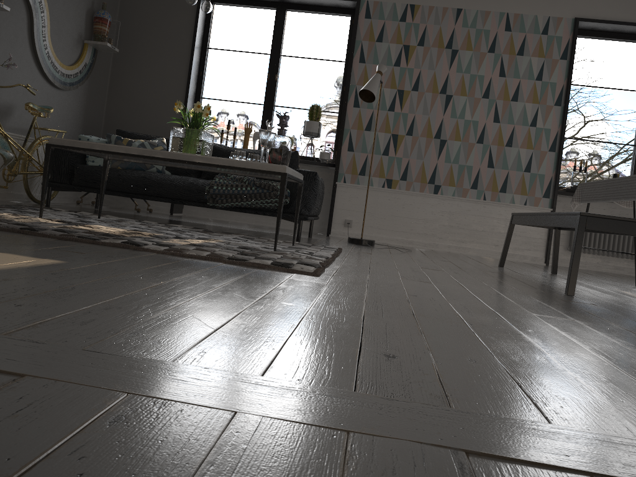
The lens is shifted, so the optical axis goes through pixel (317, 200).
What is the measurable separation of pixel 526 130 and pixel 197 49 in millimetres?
3756

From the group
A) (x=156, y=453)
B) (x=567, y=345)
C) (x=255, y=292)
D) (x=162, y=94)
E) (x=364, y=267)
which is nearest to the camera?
(x=156, y=453)

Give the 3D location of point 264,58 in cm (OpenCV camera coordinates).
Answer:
(-369, -983, 3779)

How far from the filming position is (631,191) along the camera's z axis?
12.1 feet

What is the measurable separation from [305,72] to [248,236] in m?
34.7

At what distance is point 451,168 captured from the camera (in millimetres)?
5900

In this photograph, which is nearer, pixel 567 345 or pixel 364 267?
pixel 567 345

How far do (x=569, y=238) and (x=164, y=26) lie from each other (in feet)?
16.8

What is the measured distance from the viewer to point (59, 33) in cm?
531

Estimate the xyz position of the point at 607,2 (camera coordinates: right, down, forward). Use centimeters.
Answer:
(304, -208, 577)

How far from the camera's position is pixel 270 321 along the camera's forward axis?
137 centimetres

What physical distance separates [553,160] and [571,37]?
1316 millimetres

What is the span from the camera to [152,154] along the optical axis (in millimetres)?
3184

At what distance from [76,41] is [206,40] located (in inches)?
56.9

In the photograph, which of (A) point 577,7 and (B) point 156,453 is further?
(A) point 577,7

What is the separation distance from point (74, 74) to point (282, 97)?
1282 inches

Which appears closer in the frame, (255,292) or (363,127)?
(255,292)

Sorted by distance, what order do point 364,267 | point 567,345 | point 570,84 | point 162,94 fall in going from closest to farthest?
point 567,345 < point 364,267 < point 570,84 < point 162,94

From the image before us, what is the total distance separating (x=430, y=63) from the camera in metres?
5.95

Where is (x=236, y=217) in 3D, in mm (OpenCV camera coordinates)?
(-953, 188, 6411)

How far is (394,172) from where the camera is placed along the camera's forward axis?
5.96m

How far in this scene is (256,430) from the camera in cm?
71

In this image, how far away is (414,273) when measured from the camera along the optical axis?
10.1ft
